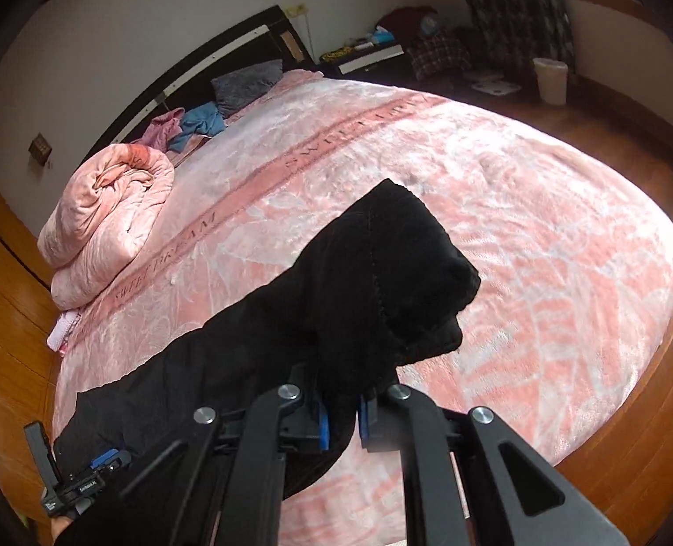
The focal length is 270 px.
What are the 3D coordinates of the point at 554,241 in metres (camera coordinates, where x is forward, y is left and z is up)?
(0.185, -0.196, 0.029)

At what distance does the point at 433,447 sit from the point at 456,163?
33.9cm

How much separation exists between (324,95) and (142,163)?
72.6 centimetres

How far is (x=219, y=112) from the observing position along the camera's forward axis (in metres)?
1.223

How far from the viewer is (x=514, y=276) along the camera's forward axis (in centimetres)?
18.9

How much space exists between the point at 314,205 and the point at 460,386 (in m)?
0.291

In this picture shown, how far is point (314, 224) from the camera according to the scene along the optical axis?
33.7 centimetres

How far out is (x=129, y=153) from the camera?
696 millimetres

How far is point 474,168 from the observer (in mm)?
287

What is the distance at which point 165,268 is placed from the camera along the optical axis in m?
0.481

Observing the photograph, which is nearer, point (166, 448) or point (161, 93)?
point (166, 448)

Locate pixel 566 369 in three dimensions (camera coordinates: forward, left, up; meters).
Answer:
(0.125, -0.156, -0.065)

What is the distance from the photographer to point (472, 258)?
0.720 feet

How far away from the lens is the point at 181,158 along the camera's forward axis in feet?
3.921

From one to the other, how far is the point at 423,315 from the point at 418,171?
0.974 ft

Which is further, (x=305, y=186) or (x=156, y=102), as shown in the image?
(x=156, y=102)

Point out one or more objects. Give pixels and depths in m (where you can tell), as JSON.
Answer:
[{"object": "black pants", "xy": [376, 267]}, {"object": "bed", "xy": [539, 214], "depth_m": 0.209}]

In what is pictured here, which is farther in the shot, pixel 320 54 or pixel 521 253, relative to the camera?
pixel 320 54
